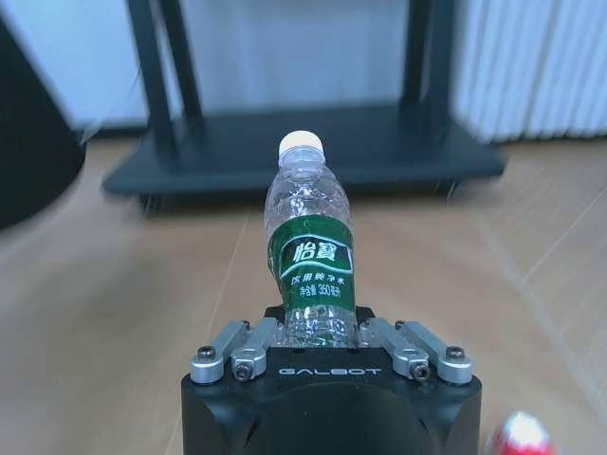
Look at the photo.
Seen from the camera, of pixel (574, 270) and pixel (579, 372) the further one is pixel (574, 270).
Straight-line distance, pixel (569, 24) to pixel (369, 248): 64.0 centimeters.
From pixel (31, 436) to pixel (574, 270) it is 67.2 centimeters.
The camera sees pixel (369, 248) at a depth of 58.2 centimeters.
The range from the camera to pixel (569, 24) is 74.2 centimeters.
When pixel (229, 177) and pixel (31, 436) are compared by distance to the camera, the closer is pixel (31, 436).
